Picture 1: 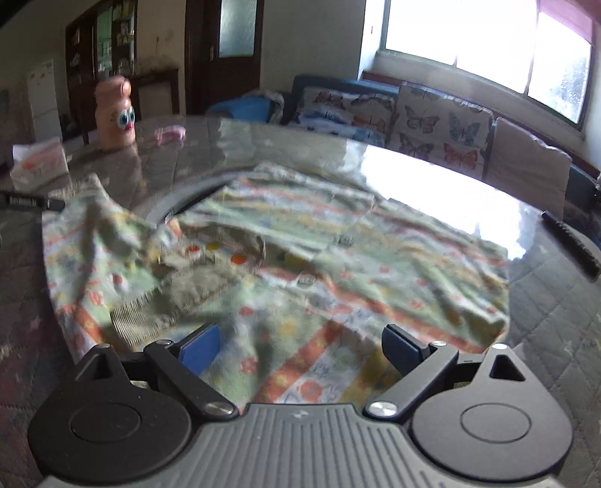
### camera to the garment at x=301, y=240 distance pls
0.8 ft

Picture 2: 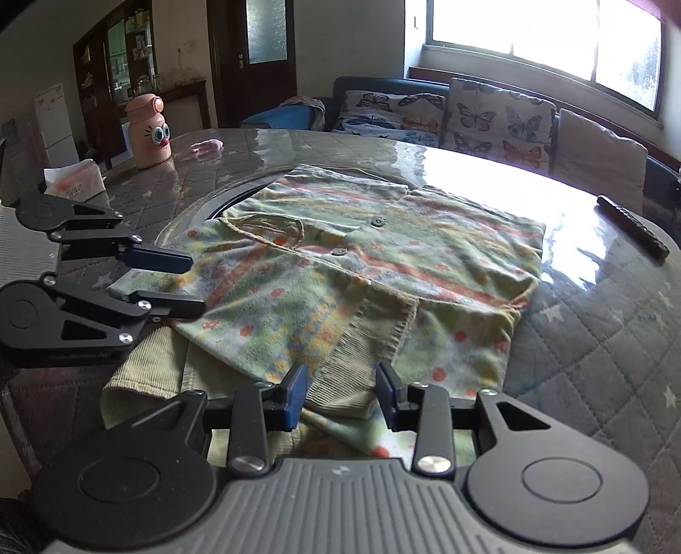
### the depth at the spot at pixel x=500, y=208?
1.1 ft

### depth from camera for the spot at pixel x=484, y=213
1.0 ft

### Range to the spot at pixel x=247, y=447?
0.2 ft

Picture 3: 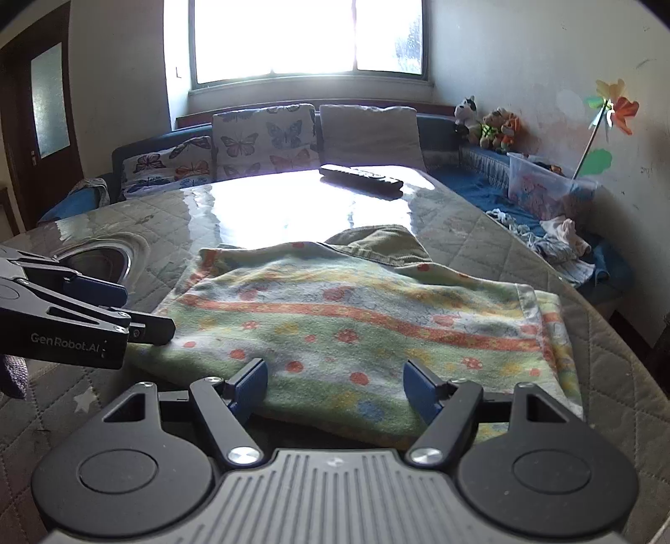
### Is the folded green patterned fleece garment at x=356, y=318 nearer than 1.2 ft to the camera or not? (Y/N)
Y

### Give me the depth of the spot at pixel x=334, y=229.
1.2 ft

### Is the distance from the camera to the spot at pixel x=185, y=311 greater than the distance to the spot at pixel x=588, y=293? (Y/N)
N

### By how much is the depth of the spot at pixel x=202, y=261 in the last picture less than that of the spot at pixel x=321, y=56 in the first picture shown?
4.3 ft

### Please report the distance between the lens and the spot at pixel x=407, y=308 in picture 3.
0.7 ft

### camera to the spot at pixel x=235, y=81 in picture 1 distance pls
7.0 ft

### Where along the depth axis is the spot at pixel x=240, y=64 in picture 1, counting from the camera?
6.6 ft

